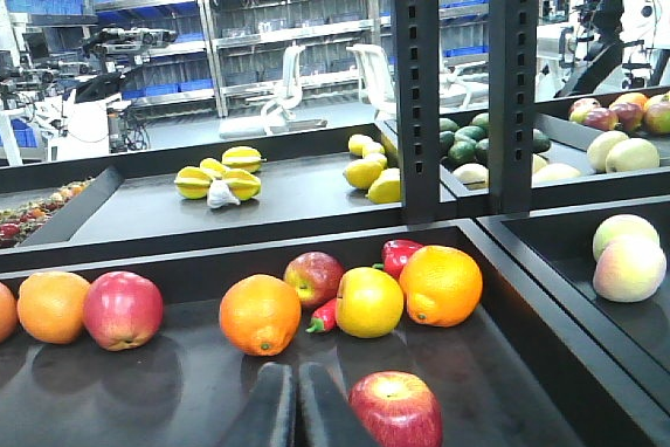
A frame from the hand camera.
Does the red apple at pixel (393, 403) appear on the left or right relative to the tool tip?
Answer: right
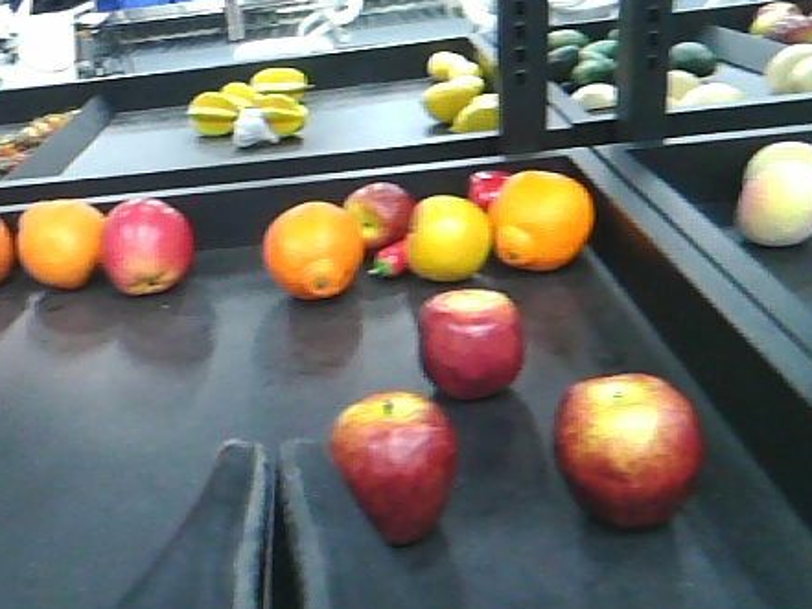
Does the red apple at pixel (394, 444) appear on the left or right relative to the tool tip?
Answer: right
